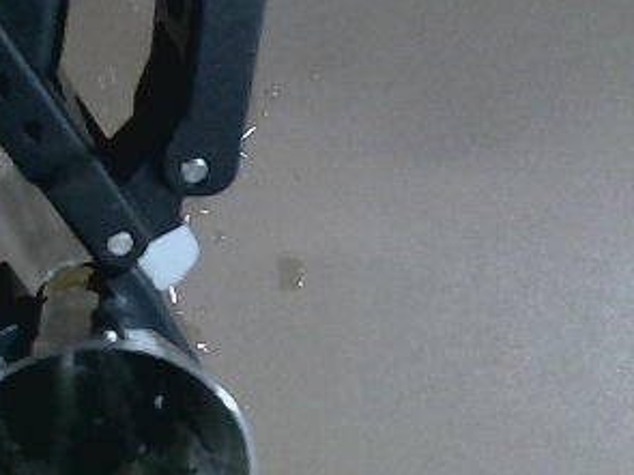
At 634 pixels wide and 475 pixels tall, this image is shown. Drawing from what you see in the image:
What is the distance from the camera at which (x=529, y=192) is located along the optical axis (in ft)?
1.299

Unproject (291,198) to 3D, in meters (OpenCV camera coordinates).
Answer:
(-0.010, -0.014, 0.373)

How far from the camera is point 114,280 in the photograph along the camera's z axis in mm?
166

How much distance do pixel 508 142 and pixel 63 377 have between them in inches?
10.22

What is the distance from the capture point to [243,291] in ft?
1.231

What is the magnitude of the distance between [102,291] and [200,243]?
203mm

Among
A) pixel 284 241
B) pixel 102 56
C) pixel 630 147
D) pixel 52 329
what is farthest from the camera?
pixel 630 147

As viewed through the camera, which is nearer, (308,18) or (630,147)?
(308,18)

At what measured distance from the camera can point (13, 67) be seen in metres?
0.136

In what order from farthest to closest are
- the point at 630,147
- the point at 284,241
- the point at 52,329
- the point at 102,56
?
the point at 630,147, the point at 284,241, the point at 102,56, the point at 52,329

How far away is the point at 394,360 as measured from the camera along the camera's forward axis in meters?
0.396

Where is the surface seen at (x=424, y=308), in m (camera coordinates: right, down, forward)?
(0.041, 0.028, 0.395)

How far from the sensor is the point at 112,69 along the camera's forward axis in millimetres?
347

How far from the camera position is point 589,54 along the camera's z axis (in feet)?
1.282

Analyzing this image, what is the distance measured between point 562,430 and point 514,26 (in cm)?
16.4

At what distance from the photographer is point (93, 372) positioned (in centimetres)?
16.6

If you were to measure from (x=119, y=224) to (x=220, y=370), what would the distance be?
227 millimetres

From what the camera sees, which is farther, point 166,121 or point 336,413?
point 336,413

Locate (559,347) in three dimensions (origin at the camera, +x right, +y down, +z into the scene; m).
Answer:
(0.097, 0.045, 0.413)

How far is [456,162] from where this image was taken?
386 millimetres

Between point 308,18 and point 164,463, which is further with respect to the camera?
point 308,18

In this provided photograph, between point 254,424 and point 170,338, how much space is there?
0.220 m

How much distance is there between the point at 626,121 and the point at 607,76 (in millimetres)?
19
